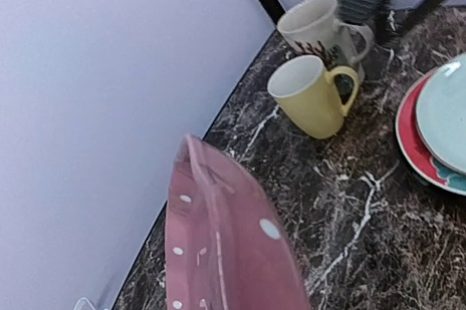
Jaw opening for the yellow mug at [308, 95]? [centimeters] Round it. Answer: about 11 cm
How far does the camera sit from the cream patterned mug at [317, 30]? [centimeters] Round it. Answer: about 41 cm
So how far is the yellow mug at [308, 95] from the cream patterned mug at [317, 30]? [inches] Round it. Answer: about 4 in
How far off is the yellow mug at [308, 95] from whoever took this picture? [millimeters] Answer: about 408 mm
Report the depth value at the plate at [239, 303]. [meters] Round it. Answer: about 0.07 m
